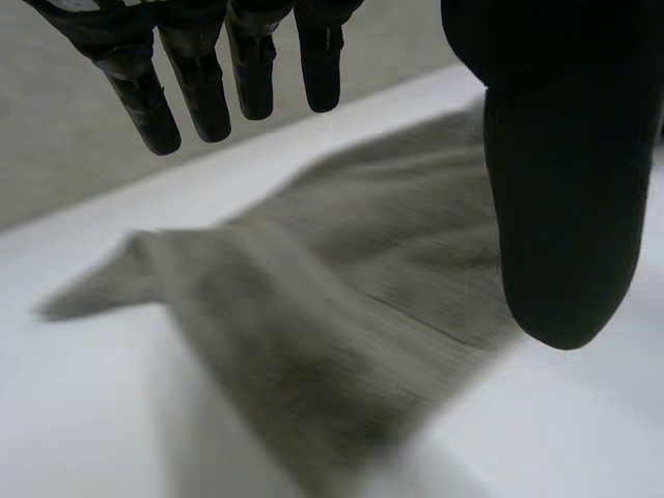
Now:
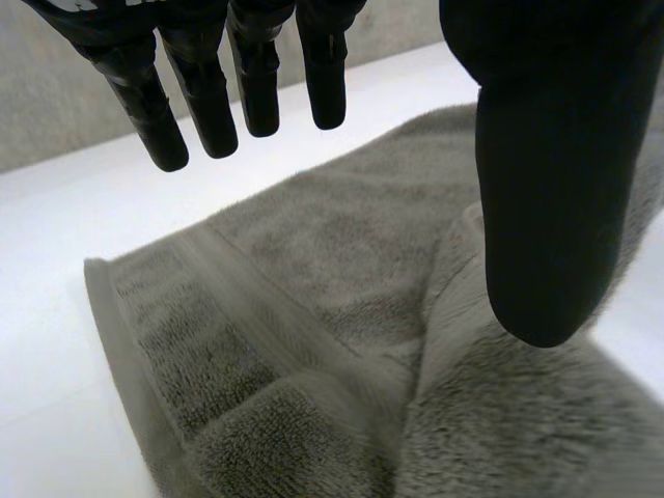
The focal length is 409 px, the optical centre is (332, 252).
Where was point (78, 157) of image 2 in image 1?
[38, 227]
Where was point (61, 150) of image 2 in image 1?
[22, 222]
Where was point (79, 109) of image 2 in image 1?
[39, 182]
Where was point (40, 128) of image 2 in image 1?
[0, 203]
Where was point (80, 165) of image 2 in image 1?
[38, 235]
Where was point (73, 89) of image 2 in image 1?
[31, 164]
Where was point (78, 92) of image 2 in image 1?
[37, 166]
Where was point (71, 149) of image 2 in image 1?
[32, 221]
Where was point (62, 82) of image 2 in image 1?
[21, 158]
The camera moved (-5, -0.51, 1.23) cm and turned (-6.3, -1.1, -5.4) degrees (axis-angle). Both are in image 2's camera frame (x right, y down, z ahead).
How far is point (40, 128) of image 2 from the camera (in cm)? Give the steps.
Same point in image 1: (0, 203)
Lens distortion: small
Corrected for the turn = (0, 203) rotated by (6.3, 1.1, 5.4) degrees = (13, 127)
Parallax in x = 13 - 40 = -27 px
Pixels from centre = 13 - 332 = -319 px
Depth = (focal length · move right - pixels from centre · move ahead) / parallax = (409 · (-5) - (-319) · 1.23) / (-27) = (-2045 - (-392.37)) / (-27) = -1652.63 / (-27) = 61.2 cm
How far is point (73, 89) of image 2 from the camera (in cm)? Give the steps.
Same point in image 1: (31, 164)
Lens distortion: small
Corrected for the turn = (31, 164) rotated by (6.3, 1.1, 5.4) degrees = (45, 89)
Parallax in x = 45 - 73 = -28 px
Pixels from centre = 45 - 332 = -287 px
Depth = (focal length · move right - pixels from centre · move ahead) / parallax = (409 · (-5) - (-287) · 1.23) / (-28) = (-2045 - (-353.01)) / (-28) = -1691.99 / (-28) = 60.4 cm
